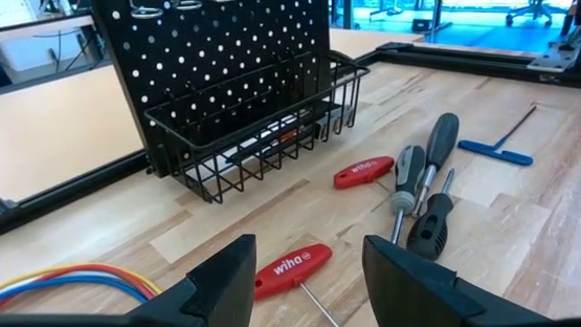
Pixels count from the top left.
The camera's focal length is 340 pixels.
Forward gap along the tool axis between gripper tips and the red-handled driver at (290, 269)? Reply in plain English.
In the pointing direction, the distance still to close between the jaws and the red-handled driver at (290, 269) is 13.3 cm.
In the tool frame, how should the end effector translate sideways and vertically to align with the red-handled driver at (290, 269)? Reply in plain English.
The sideways and vertical offset from the gripper's axis to the red-handled driver at (290, 269) is 0.1 cm left and 9.3 cm down.
